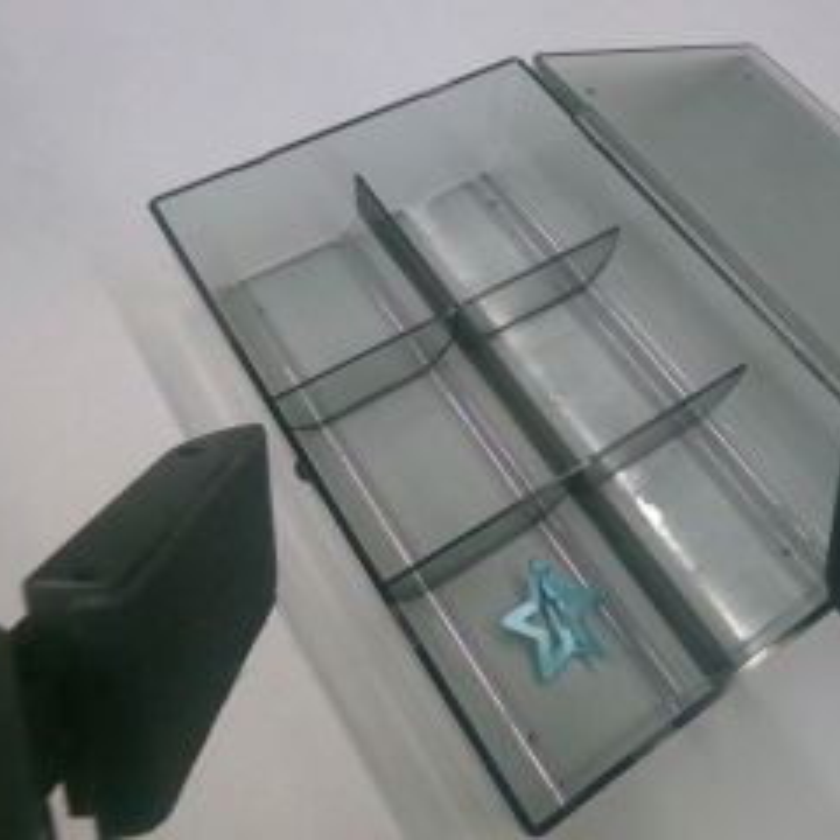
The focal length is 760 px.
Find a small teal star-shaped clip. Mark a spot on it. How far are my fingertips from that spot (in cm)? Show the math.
Where the fingertips would meet: pixel (531, 464), depth ≈ 11.2 cm
Small teal star-shaped clip: pixel (561, 603), depth ≈ 20.5 cm
Forward = object depth − fingertip depth = 20.5 − 11.2 = 9.3 cm
Right of the fingertips ≈ 1.5 cm
Down from the fingertips ≈ 4.3 cm
Total distance = √(forward² + right² + down²) = √(9.3² + 1.5² + 4.3²) = 10.4 cm
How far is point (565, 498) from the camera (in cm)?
21.4
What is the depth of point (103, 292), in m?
0.246
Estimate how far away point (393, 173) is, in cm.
24.9
